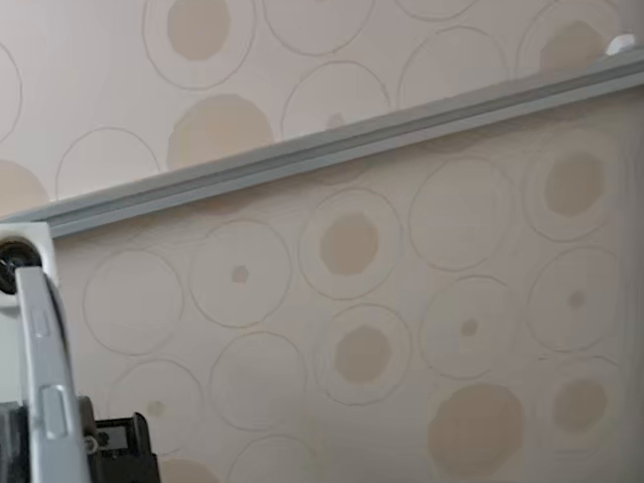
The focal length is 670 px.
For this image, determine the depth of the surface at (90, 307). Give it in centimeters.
64.8
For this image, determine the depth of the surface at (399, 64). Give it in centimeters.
72.6
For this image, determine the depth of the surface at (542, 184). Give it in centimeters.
79.4
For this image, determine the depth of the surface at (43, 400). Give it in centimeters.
10.2
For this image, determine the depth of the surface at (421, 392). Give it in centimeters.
78.5
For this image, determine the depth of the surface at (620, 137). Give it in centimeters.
81.2
